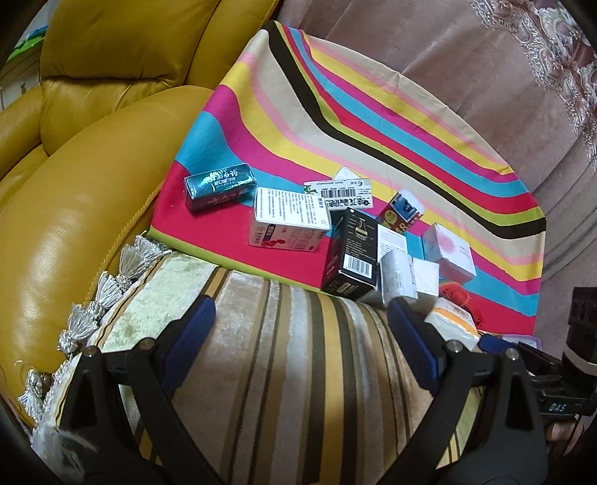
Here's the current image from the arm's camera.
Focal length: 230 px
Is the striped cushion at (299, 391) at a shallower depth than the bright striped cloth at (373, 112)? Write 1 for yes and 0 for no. 1
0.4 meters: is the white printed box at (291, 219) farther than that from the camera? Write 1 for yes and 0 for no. 0
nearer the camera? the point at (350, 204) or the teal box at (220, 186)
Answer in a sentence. The teal box at (220, 186) is the nearer one.
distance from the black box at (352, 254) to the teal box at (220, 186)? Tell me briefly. 0.136 meters
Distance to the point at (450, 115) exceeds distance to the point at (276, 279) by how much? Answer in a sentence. It's 0.315 meters deeper.
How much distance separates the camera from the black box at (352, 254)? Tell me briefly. Approximately 0.196 meters.
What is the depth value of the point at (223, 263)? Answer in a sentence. It's 0.194 meters away.
